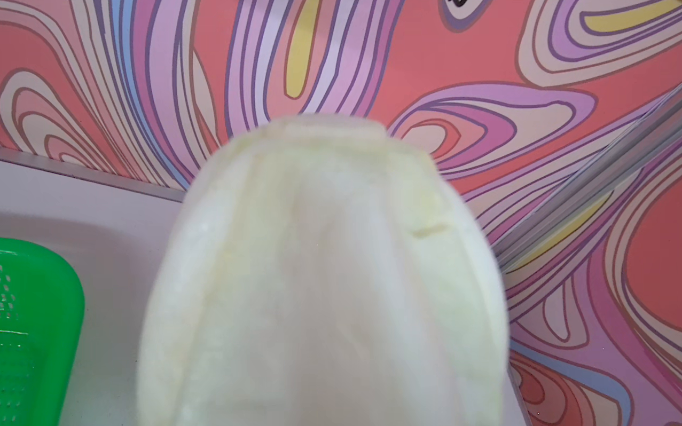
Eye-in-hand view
Now find how far the spot at x=599, y=364 is from the spot at x=44, y=271.
(A) 1426 millimeters
(B) 666 millimeters
Answer:
(B) 666 millimeters
How far is the spot at x=599, y=364 from me, looking through this camera?
(A) 4622 millimeters
(B) 523 millimeters
(C) 1081 millimeters
(D) 2235 millimeters
Answer:
(B) 523 millimeters
camera to the spot at x=574, y=347 distance pls
(A) 370 millimeters
(B) 557 millimeters
Answer:
(B) 557 millimeters
distance camera the spot at x=319, y=17
(A) 401 millimeters
(B) 203 millimeters
Answer:
(A) 401 millimeters
nearer the camera? the spot at x=26, y=245 or the spot at x=36, y=37
(A) the spot at x=26, y=245
(B) the spot at x=36, y=37
Answer:
(A) the spot at x=26, y=245
The spot at x=338, y=2 is less than 200 millimeters from camera, true?
(A) No
(B) Yes
Answer:
(A) No
Camera-to-spot at x=44, y=271 range?
(A) 170 millimeters
(B) 444 millimeters
(C) 274 millimeters
Answer:
(C) 274 millimeters
